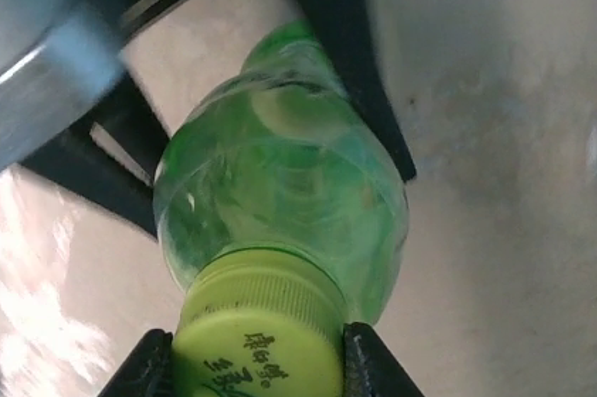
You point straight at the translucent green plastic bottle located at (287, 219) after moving 0.2 inches to the right and 0.5 inches up.
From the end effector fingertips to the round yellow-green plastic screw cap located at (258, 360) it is 0.7 inches.
